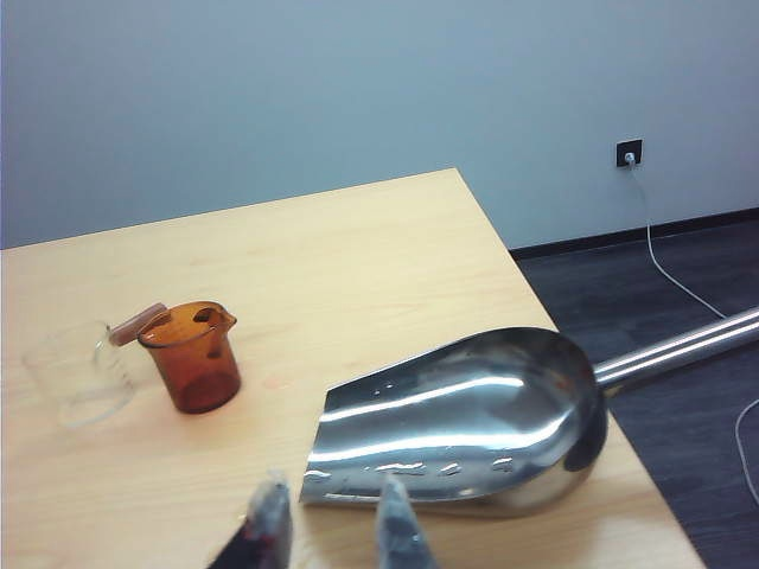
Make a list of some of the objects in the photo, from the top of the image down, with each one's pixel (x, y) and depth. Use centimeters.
- black wall socket: [635, 146]; 189.2 cm
- amber glass cup: [189, 345]; 36.5 cm
- clear glass cup: [77, 368]; 38.4 cm
- metal scoop: [505, 421]; 29.3 cm

